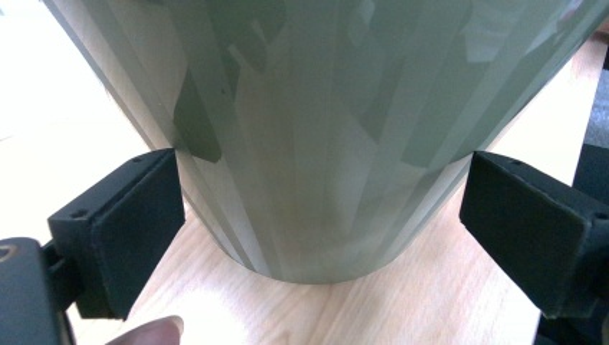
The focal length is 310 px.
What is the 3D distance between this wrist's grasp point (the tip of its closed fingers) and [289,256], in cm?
5.6

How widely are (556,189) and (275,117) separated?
0.217ft

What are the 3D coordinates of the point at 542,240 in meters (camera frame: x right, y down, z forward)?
(0.052, 0.015, 0.068)

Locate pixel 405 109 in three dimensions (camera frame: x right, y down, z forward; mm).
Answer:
(25, -15, 75)

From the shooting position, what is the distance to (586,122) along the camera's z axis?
25.3cm

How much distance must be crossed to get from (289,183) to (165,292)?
121 mm

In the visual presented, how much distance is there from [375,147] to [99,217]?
6.6 cm

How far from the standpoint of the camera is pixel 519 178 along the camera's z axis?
0.074 metres

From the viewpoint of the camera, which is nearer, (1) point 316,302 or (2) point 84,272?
(2) point 84,272

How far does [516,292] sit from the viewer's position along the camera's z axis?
171 mm

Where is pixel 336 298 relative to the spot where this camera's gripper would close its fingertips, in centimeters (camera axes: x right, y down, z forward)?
(1.3, 7.3, 6.1)

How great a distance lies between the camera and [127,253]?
68 millimetres

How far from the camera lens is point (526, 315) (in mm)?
163

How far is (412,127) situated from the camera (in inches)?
3.18

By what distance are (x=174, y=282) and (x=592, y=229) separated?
7.08 inches

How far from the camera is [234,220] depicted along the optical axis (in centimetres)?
12.6

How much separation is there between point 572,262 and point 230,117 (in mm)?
80

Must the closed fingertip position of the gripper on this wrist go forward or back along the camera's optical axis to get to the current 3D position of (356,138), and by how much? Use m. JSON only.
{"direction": "back", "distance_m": 0.026}

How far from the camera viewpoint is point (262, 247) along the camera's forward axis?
0.140 meters

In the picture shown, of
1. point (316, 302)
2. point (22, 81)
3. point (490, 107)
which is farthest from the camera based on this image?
point (22, 81)

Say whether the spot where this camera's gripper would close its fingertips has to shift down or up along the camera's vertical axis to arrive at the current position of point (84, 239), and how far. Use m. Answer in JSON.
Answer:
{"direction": "down", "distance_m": 0.017}

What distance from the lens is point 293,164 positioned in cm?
9.0

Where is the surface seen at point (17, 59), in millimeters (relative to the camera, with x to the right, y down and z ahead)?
(-299, -118, 324)

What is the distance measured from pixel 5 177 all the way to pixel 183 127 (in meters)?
0.228

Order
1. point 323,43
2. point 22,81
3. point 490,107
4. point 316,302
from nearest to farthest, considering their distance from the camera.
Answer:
1. point 323,43
2. point 490,107
3. point 316,302
4. point 22,81

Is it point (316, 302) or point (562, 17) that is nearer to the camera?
point (562, 17)

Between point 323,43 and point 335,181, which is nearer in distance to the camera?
point 323,43
